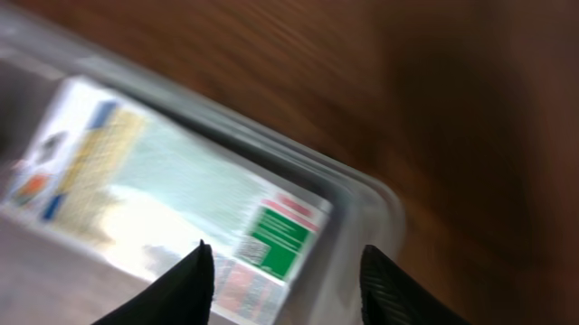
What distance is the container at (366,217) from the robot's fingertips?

15.7 centimeters

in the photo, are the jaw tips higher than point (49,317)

yes

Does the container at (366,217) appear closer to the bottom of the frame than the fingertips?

no

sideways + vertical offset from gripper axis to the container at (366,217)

6.4 centimeters to the right and 6.9 centimeters down

